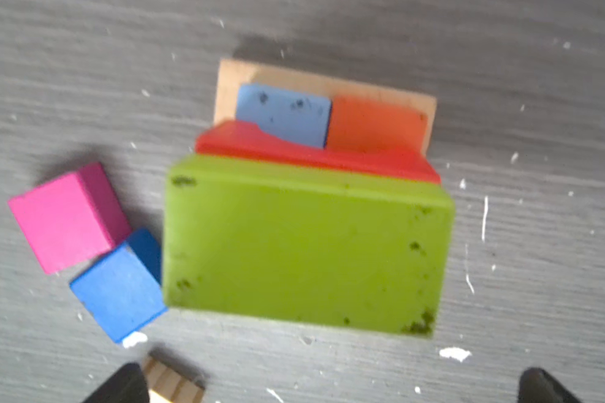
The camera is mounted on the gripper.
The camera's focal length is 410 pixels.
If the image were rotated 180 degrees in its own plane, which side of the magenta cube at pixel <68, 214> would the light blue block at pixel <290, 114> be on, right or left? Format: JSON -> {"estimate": "left"}
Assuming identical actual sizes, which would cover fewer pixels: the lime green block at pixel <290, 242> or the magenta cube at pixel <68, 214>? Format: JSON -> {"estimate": "the magenta cube"}
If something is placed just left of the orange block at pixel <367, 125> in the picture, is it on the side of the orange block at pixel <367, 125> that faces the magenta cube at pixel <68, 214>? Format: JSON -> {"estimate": "yes"}
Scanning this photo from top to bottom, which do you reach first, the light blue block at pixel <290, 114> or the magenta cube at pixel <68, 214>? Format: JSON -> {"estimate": "the light blue block"}
